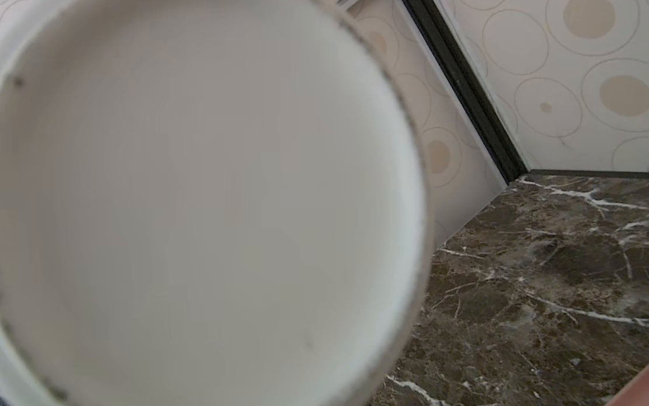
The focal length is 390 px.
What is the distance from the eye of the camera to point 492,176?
84.6 cm

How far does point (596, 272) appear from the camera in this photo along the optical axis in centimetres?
53.0

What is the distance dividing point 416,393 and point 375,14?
0.574m

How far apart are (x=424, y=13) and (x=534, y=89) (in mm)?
212

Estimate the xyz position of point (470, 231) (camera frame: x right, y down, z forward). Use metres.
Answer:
(0.234, 0.044, 0.731)

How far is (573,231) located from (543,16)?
0.278 metres

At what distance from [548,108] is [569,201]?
0.477 ft

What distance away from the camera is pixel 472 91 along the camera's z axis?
0.780 metres

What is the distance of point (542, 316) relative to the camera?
0.516 meters

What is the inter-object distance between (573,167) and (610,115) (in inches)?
4.77

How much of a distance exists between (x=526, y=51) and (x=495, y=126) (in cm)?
15.5

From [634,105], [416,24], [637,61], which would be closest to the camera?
[637,61]

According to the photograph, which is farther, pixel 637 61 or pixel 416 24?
pixel 416 24

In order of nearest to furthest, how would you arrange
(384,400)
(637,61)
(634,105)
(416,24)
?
(384,400), (637,61), (634,105), (416,24)

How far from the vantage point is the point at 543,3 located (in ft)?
1.985

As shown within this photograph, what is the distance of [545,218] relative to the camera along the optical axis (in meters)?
0.656

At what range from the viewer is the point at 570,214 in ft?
2.072

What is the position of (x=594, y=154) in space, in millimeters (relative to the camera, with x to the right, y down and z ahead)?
(397, -70, 699)

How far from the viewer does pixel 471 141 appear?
2.702ft

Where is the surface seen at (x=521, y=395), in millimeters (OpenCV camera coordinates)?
(191, 182, 450)

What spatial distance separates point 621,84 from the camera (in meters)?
0.603

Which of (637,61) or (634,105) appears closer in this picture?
(637,61)
